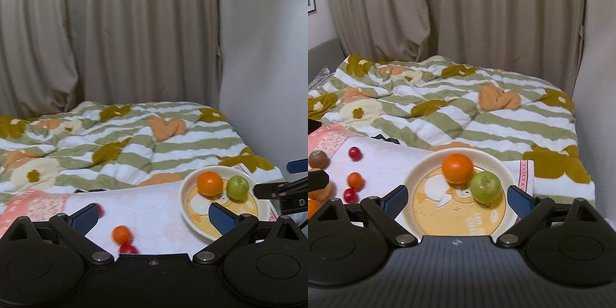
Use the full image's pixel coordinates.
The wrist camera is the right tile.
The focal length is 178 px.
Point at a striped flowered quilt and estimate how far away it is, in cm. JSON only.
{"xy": [449, 111], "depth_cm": 72.5}
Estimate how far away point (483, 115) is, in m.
0.790
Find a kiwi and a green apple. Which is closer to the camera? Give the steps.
Kiwi: pixel (318, 159), depth ≈ 33.8 cm
Green apple: pixel (485, 186), depth ≈ 26.5 cm
Comparison: 26.5 < 33.8
Closer: green apple
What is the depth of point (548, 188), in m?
0.414
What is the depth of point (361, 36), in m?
1.233
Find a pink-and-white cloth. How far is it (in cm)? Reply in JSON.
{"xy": [388, 156], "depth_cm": 38.0}
